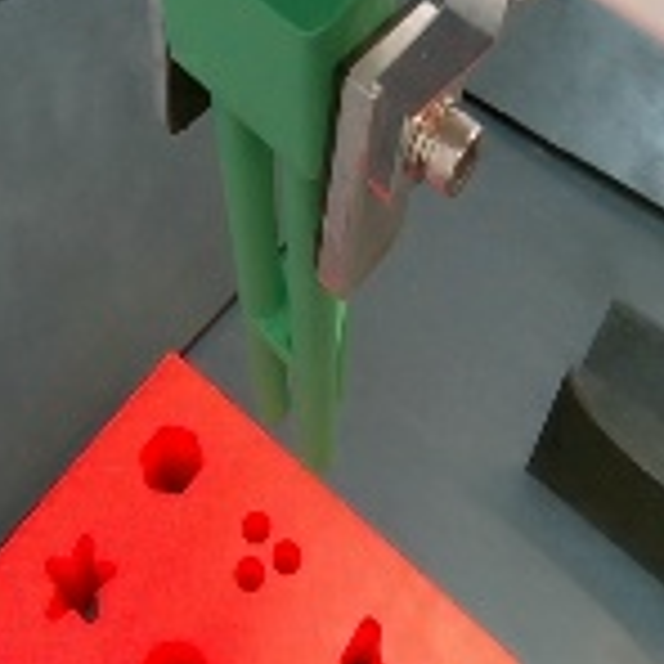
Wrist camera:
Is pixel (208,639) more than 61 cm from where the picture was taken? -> No.
